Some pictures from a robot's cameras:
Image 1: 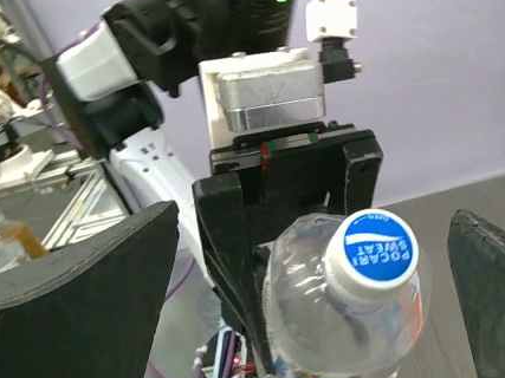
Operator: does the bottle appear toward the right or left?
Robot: right
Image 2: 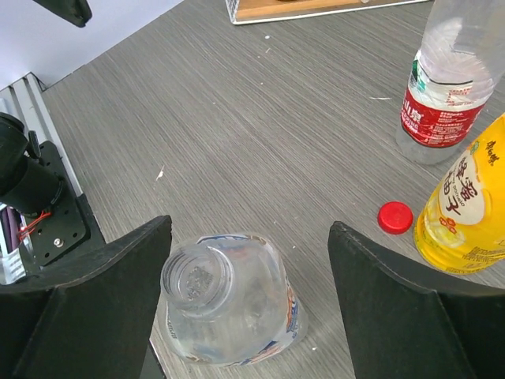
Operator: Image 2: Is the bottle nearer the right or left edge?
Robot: right
